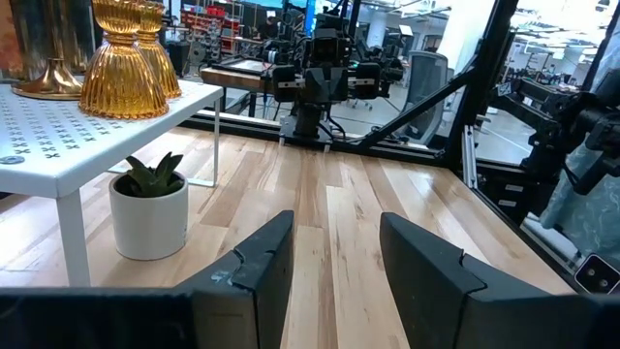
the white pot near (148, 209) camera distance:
31 centimetres
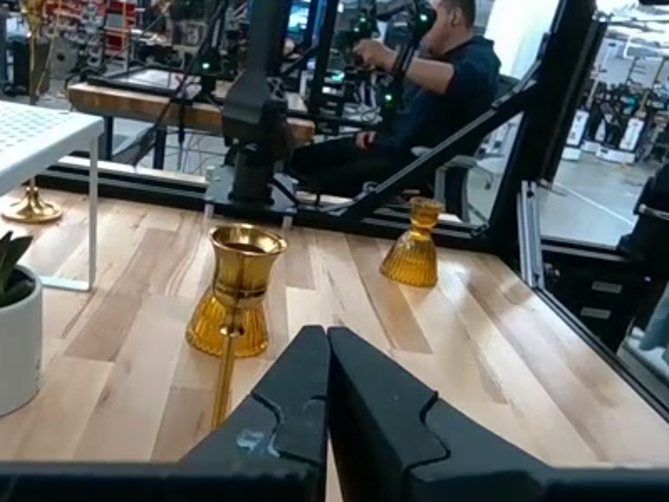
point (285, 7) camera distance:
66 centimetres
